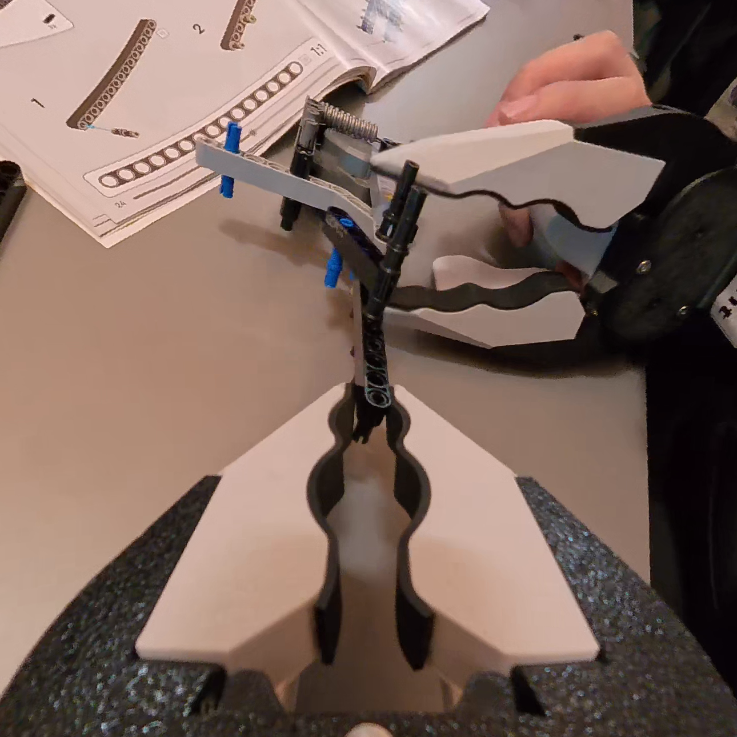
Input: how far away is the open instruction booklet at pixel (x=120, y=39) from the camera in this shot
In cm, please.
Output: 24 centimetres
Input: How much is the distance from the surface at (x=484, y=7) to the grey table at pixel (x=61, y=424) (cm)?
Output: 45 centimetres
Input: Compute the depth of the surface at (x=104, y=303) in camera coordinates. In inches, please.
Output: 7 inches
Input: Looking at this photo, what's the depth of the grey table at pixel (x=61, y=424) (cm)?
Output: 14 centimetres
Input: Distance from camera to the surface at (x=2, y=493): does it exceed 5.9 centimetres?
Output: Yes
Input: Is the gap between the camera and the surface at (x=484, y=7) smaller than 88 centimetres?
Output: Yes
